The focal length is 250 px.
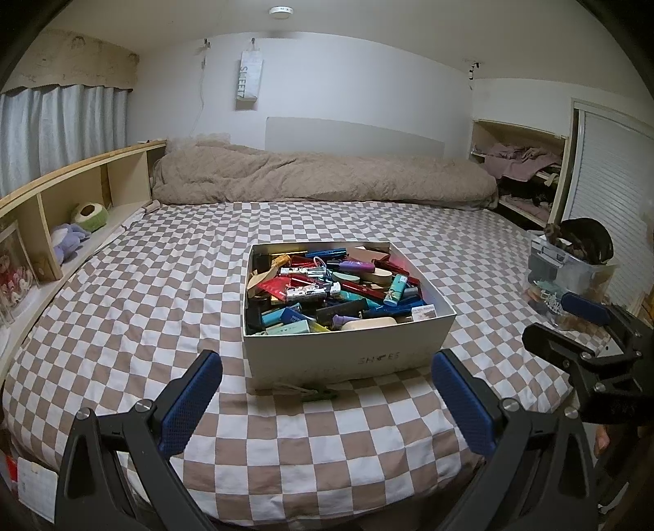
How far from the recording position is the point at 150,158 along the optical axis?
93.4 centimetres

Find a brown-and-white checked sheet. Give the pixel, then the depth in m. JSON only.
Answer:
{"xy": [123, 327], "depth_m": 0.360}

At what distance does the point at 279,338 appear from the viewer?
0.934 feet

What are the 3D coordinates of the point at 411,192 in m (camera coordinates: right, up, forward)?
(0.436, 0.436, 1.157)

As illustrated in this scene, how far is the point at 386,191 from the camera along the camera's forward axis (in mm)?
1144

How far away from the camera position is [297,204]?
3.583ft

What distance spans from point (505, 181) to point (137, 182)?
2.124 m

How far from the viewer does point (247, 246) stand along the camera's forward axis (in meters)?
0.718

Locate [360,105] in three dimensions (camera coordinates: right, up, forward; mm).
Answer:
(210, 1015, 1193)

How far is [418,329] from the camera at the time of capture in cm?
32.9

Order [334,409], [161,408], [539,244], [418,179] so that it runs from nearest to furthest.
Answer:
[161,408] → [334,409] → [539,244] → [418,179]

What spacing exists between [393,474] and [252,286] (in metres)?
0.331

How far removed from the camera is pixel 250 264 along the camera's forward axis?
0.441m

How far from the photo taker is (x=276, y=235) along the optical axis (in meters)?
0.785

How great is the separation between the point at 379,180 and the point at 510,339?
3.074 ft

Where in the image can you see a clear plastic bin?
(568, 266)

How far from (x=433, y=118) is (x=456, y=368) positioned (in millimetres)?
1749

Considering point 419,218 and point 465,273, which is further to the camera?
point 419,218

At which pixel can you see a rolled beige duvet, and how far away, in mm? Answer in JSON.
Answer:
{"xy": [319, 180], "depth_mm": 1118}

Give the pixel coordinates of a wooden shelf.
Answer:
[61,192]

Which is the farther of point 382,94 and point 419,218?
point 382,94

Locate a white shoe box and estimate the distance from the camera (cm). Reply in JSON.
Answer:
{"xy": [348, 355], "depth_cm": 32.5}
